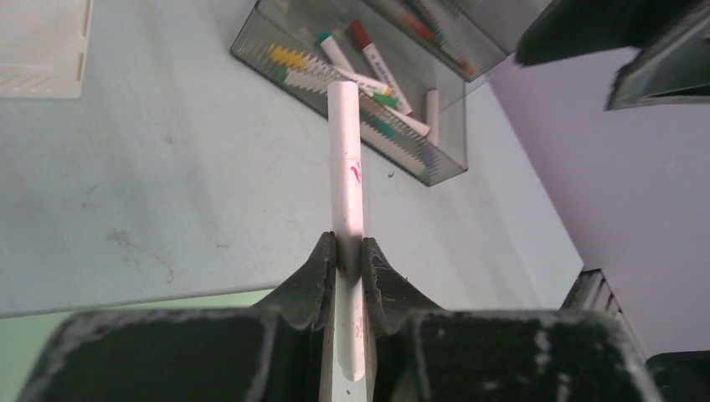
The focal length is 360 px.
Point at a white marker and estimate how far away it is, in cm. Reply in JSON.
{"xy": [343, 94], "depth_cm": 13.7}
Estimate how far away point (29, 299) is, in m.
0.162
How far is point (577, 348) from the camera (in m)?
0.032
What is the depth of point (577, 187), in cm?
62.3
